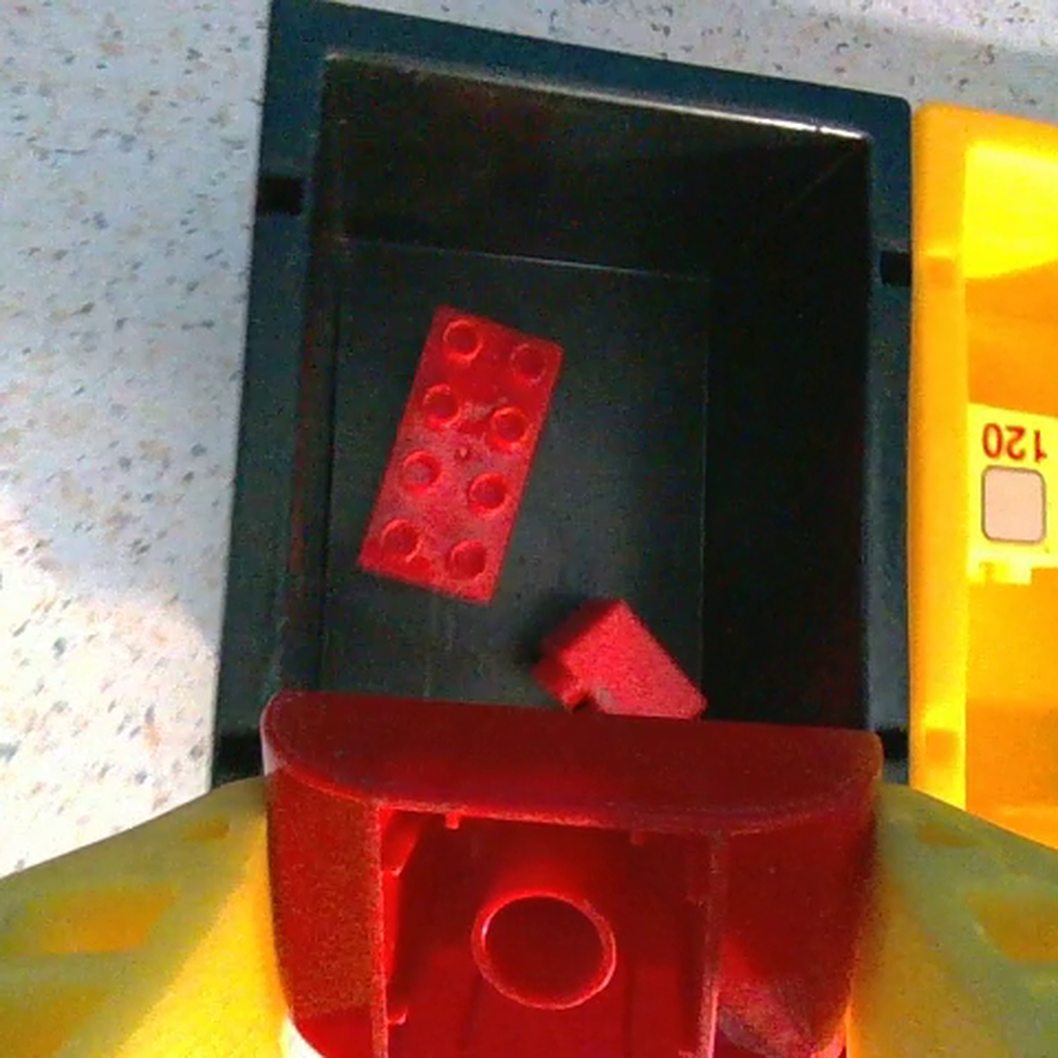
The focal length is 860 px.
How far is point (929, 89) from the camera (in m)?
0.258
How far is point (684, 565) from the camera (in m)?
0.227
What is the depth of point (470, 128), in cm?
16.3
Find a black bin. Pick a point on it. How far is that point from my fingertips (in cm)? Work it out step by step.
Where the fingertips would meet: at (566, 843), depth ≈ 9.3 cm
Black bin: at (691, 225), depth ≈ 20.2 cm
Forward = object depth - fingertip depth = 20.2 - 9.3 = 10.9 cm
Right of the fingertips ≈ 3.1 cm
Down from the fingertips ≈ -10.6 cm
Distance = sqrt(forward^2 + right^2 + down^2) = sqrt(10.9^2 + 3.1^2 + (-10.6)^2) = 15.5 cm
